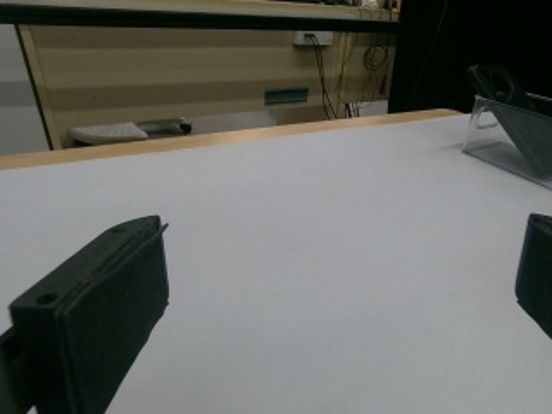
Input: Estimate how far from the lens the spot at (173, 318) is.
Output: ~0.220m
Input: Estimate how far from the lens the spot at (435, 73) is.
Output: ~1.368m
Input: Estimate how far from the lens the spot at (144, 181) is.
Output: ~0.367m
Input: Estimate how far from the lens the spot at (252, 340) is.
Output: ~0.207m
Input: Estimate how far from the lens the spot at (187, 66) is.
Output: ~1.410m
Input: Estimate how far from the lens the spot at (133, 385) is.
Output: ~0.183m
